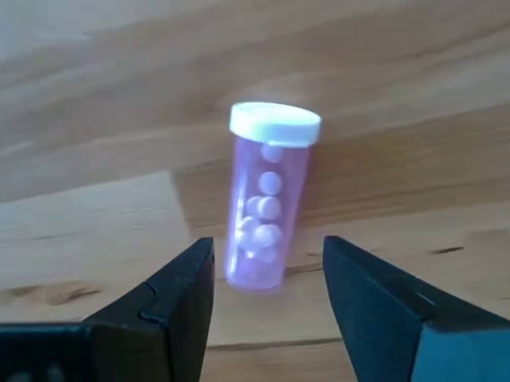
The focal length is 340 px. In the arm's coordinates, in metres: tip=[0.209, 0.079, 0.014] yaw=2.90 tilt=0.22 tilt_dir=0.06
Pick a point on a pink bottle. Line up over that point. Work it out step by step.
Pink bottle: pixel (260, 216)
Going straight down, the gripper lands at: (280, 227)
Offset right in the image ≈ -0.006 m
Offset up in the image ≈ 0.005 m
Image right, in the arm's axes = (cos(yaw), sin(yaw)) = (cos(2.90), sin(2.90)) = (-0.971, 0.239)
Image up, in the arm's axes = (-sin(yaw), cos(yaw)) = (-0.239, -0.971)
Move = offset right × image right + offset up × image up = -0.006 × (-0.971, 0.239) + 0.005 × (-0.239, -0.971) = (0.005, -0.006) m
Goal = tip + move = (0.209, 0.079) + (0.005, -0.006) = (0.214, 0.073) m
Distance to move = √(0.005² + (-0.006)²) = 0.008 m
Lined up already (within 0.02 m)? 0.008 < 0.02, so yes
